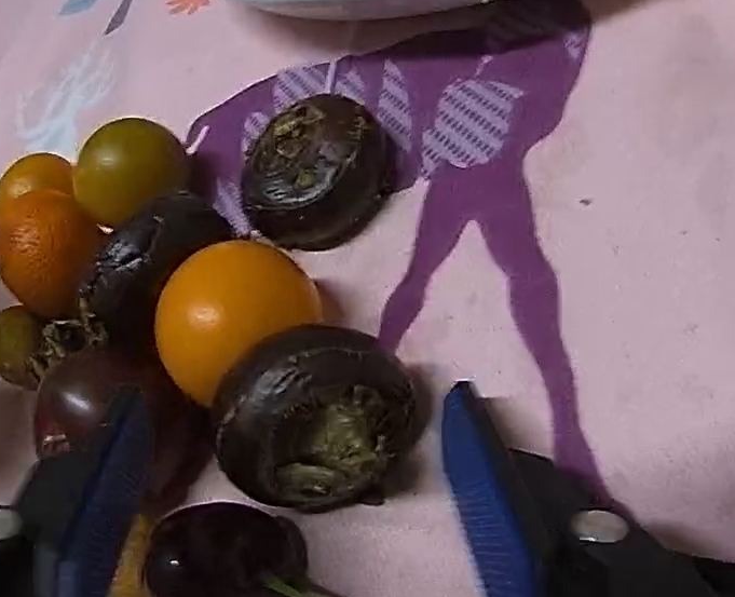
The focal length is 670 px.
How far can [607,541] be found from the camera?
0.079 metres

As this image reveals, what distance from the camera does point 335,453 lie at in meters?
0.114

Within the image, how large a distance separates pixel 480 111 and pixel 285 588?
0.122m

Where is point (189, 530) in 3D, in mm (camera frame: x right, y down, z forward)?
(-32, 44, 117)

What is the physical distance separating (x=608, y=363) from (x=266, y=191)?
0.311 ft

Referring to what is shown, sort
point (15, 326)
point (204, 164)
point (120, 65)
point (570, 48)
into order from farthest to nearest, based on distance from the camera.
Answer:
point (120, 65) → point (204, 164) → point (15, 326) → point (570, 48)

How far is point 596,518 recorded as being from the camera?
0.084 m

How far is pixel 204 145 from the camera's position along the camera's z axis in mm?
219

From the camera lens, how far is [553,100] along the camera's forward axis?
0.513 feet

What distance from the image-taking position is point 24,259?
0.178 m

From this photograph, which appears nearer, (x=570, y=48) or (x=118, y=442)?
(x=118, y=442)

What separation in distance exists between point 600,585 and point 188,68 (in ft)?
0.781

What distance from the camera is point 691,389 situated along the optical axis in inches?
4.36

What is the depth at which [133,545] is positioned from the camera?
0.416ft

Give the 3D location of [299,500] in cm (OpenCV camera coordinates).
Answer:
(-1.2, 3.8, 12.0)

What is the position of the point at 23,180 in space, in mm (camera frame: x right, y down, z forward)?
(-123, -41, 213)

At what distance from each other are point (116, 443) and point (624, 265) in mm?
102

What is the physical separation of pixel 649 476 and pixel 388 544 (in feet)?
0.166

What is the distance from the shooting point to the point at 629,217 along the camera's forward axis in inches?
5.25

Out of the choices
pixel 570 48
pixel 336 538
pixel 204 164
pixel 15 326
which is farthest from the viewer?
pixel 204 164

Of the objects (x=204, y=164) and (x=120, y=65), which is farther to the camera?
(x=120, y=65)

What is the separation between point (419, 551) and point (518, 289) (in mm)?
57

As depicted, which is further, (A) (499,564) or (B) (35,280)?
(B) (35,280)
